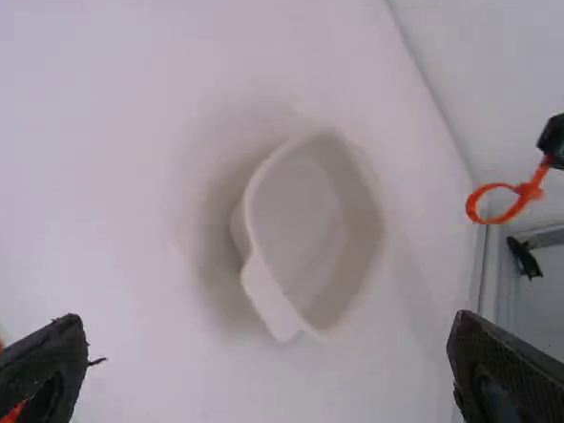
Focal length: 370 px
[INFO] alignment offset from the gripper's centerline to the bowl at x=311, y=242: 4.1 cm right, 11.8 cm down
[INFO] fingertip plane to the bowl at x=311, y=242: 22.5 cm
